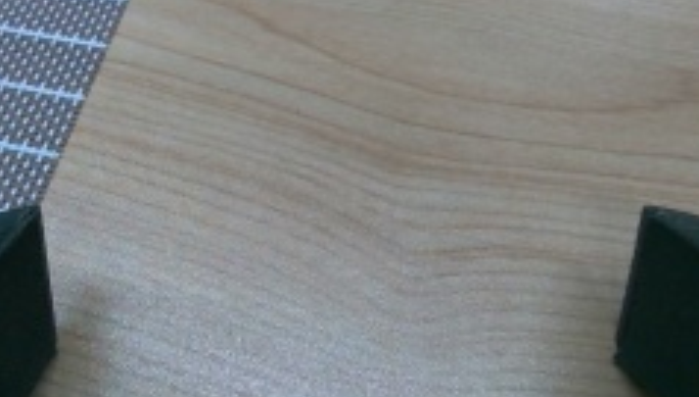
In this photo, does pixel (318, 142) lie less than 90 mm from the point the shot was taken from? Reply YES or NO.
NO
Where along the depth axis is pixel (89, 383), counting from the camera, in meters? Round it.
0.09 m
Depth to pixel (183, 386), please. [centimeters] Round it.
9 cm
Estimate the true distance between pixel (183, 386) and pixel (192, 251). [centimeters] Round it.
2 cm
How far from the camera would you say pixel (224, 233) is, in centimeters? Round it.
11 cm
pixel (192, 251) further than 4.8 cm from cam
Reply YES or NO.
YES
